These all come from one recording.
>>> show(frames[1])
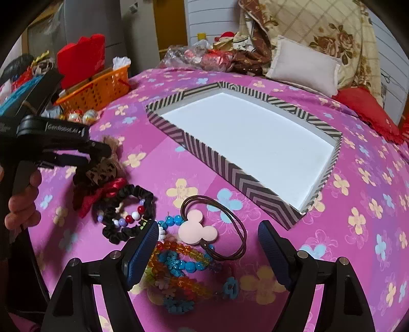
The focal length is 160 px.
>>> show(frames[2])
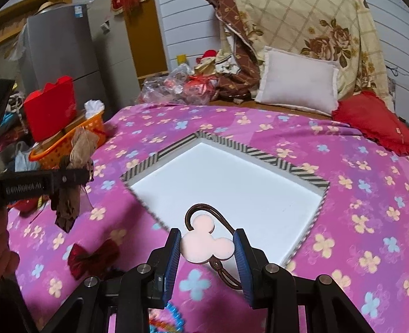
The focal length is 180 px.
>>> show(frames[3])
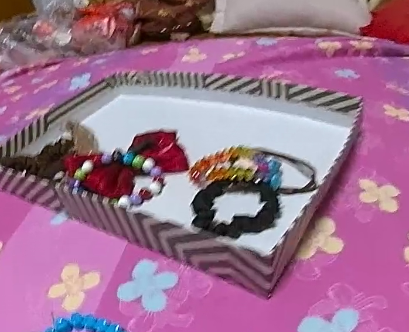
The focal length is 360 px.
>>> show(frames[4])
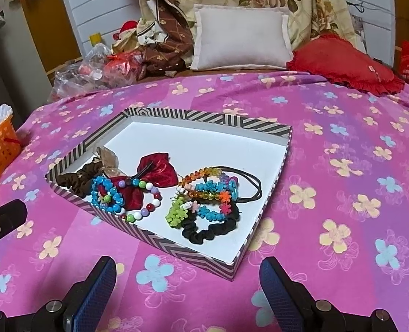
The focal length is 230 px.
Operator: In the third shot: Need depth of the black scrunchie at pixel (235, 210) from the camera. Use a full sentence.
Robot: The distance between the lens and the black scrunchie at pixel (235, 210) is 262 millimetres.
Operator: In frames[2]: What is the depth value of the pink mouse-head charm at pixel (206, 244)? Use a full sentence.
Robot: The distance between the lens and the pink mouse-head charm at pixel (206, 244) is 108 millimetres.
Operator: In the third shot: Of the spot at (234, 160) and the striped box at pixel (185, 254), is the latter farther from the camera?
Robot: No.
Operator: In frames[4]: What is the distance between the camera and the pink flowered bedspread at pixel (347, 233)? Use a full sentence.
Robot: Seen from the camera, the pink flowered bedspread at pixel (347, 233) lies at a depth of 202 millimetres.
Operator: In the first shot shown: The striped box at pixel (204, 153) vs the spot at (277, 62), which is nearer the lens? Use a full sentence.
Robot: Out of the striped box at pixel (204, 153) and the spot at (277, 62), closest to the camera is the striped box at pixel (204, 153).
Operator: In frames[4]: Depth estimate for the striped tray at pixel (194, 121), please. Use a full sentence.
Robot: The distance between the lens and the striped tray at pixel (194, 121) is 386 millimetres.
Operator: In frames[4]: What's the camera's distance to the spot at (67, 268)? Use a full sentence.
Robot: From the lens, the spot at (67, 268) is about 207 millimetres away.
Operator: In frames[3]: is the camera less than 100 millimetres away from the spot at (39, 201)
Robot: No.
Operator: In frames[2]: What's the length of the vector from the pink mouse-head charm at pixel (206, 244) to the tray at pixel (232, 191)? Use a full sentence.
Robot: The distance from the pink mouse-head charm at pixel (206, 244) to the tray at pixel (232, 191) is 212 millimetres.
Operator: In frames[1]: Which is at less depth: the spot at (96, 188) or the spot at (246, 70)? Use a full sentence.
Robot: In the comparison between the spot at (96, 188) and the spot at (246, 70), the closer to the camera is the spot at (96, 188).
